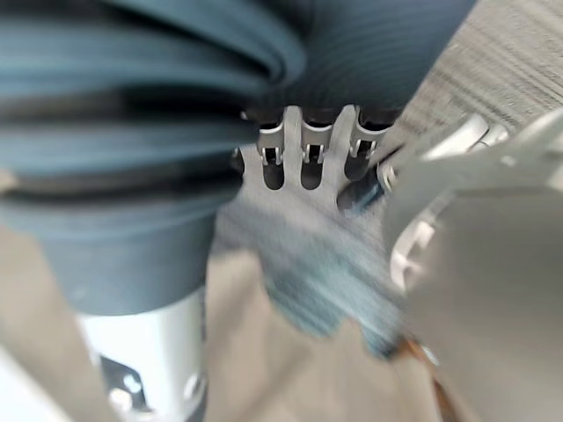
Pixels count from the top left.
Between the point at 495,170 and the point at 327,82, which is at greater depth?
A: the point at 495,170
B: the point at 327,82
A
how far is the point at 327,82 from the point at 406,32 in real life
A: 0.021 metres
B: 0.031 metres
A
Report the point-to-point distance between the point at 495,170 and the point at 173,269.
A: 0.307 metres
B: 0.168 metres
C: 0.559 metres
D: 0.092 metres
B
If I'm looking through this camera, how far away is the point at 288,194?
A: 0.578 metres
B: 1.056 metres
A
